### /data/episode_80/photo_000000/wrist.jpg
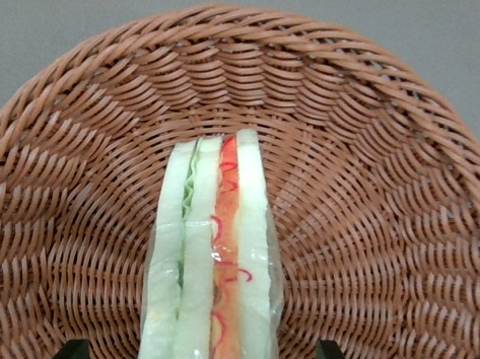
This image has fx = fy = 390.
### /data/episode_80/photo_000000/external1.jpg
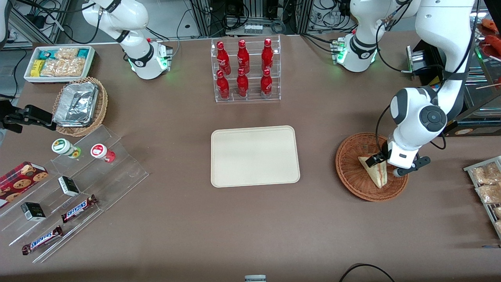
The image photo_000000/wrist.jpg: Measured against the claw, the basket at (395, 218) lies right.
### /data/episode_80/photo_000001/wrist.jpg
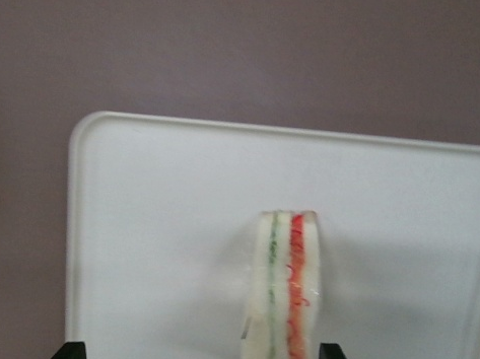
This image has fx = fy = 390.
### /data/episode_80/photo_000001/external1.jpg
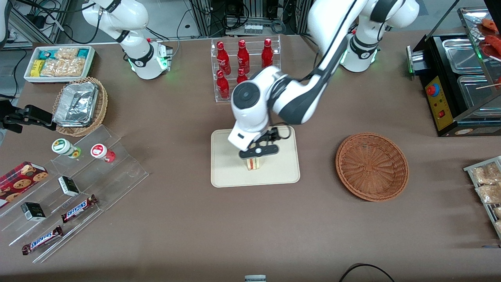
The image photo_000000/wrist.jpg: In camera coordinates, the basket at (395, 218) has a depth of 23.5cm.
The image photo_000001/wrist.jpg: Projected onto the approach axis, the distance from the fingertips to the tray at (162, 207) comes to 19.9cm.
